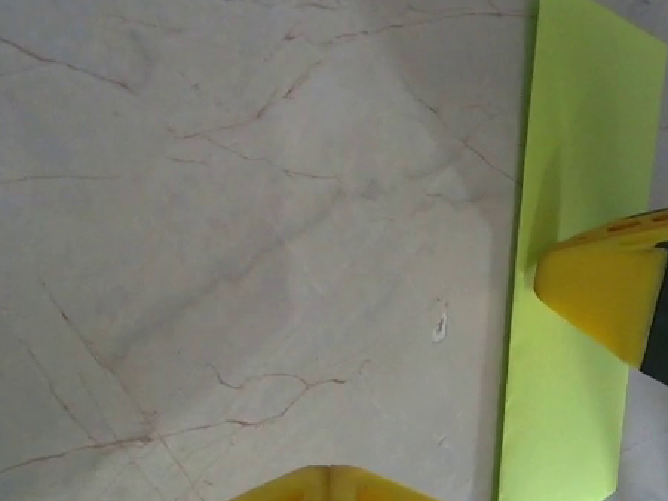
**distance from camera to the spot at (89, 151) (inches)? Number only.**
4.1

**Which is closer: the spot at (631, 97), the spot at (276, 310)?**
spot at (276, 310)

**Could you check which is nearer to the camera, the paper at (591, 131) or the spot at (11, 20)?**
spot at (11, 20)

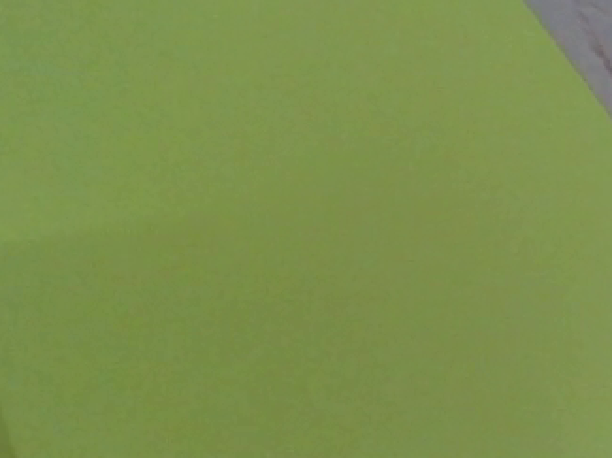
**distance from camera to the paper at (281, 262) (inches)? Number only.**
3.9

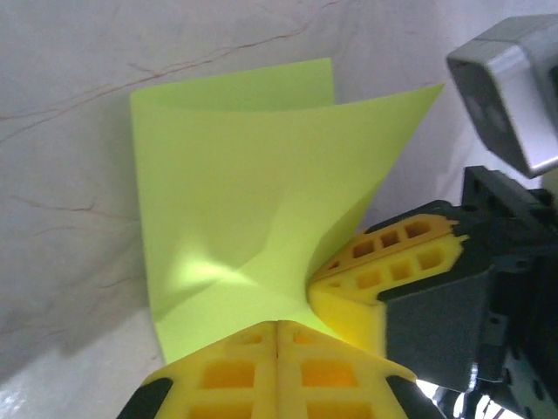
**distance from camera to the paper at (253, 175) (inches)? Number only.**
4.7

